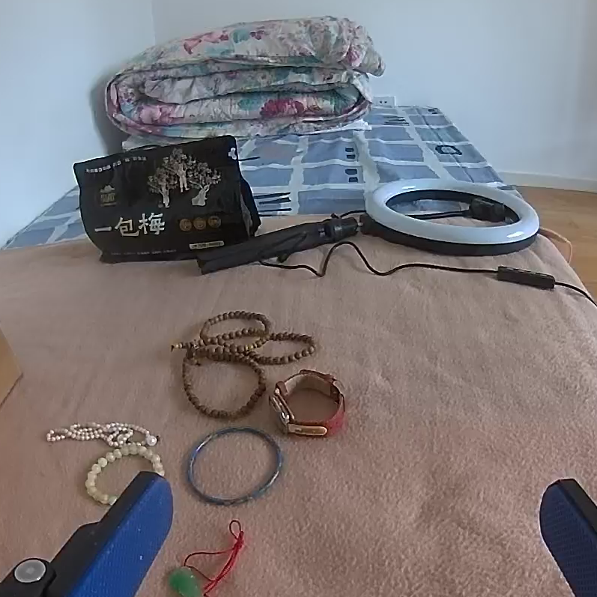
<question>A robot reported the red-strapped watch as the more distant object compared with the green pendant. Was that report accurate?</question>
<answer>Yes</answer>
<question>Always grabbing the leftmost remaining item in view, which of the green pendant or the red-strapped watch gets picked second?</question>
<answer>The red-strapped watch</answer>
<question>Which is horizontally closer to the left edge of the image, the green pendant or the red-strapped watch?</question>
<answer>The green pendant</answer>
